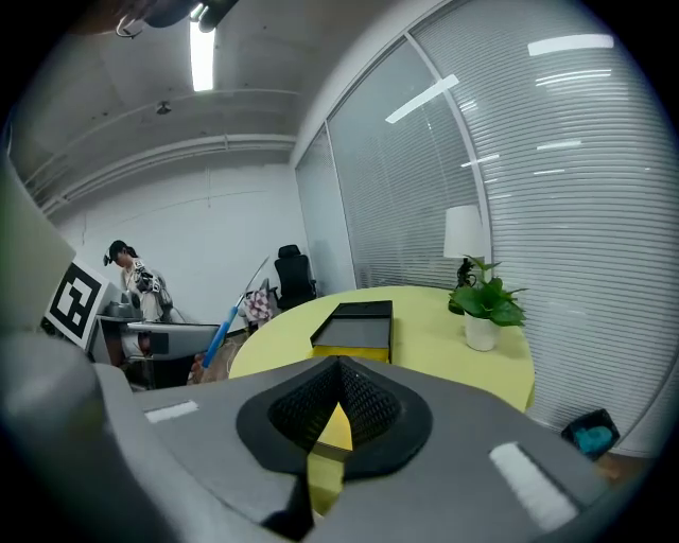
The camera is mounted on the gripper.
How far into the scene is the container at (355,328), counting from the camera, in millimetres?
440 millimetres

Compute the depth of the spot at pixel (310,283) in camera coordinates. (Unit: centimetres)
236.0 centimetres

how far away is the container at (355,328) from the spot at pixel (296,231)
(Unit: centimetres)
228.9 centimetres

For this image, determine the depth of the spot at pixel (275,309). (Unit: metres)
2.023 metres

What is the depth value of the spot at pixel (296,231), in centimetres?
244.9 centimetres

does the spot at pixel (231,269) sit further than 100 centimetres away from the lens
yes

